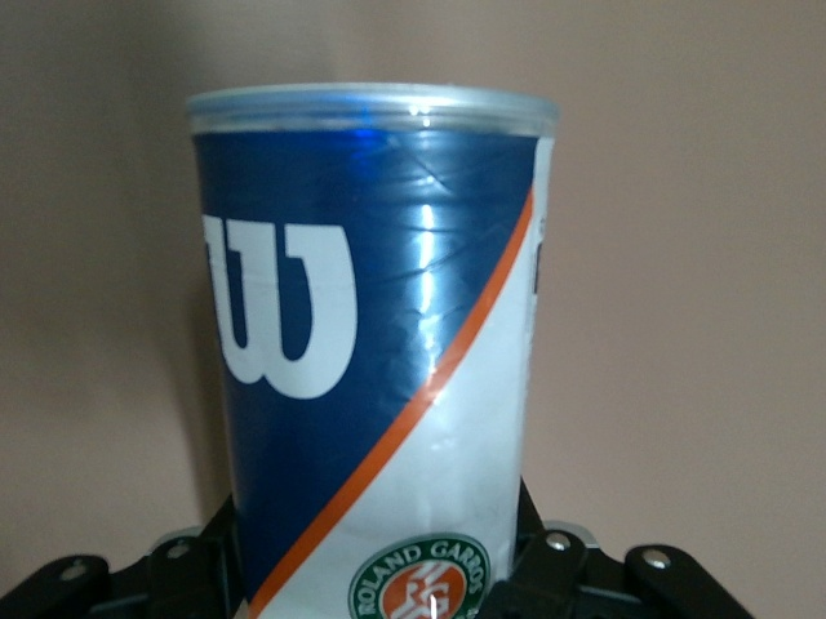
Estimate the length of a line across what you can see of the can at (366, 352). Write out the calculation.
Real span ≈ 6.5 cm
Endpoints: (222, 352), (529, 352)
Span in the image = 529 − 222 = 307 px
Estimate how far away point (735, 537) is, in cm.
29.2
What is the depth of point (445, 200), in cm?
8.6
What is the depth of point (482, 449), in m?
0.102
